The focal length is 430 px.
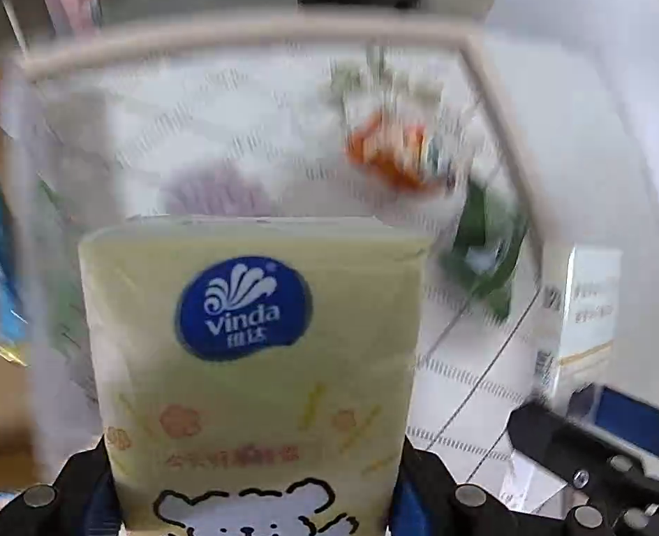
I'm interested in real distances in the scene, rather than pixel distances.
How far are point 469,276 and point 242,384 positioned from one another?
331 millimetres

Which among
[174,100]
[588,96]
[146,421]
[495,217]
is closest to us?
[146,421]

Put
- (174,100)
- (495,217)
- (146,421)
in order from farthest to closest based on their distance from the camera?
(495,217) > (174,100) > (146,421)

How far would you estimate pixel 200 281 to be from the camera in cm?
7.1

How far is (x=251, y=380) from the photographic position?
75 millimetres

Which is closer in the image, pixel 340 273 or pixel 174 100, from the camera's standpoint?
pixel 340 273

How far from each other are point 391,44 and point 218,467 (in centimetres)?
44.0

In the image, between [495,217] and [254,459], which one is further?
[495,217]

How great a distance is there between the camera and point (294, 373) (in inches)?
3.00

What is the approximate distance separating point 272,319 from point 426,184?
1.087 feet

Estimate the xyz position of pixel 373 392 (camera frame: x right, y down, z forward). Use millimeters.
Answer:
(9, 24, 81)

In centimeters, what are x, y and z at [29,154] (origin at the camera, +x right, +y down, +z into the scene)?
(-23.2, -9.7, 27.1)

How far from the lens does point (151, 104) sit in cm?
31.6

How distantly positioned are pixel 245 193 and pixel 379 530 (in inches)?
10.88

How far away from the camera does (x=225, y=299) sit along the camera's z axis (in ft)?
0.237

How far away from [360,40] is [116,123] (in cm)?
25.3

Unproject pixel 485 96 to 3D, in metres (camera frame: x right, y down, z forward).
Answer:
(0.181, -0.190, 0.434)

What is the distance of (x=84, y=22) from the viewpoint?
29.74 inches

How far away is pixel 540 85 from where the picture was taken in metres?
0.477

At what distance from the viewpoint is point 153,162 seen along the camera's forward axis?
307mm

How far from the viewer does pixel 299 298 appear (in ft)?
0.245

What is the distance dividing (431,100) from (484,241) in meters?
0.149

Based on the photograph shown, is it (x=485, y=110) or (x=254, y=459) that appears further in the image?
(x=485, y=110)
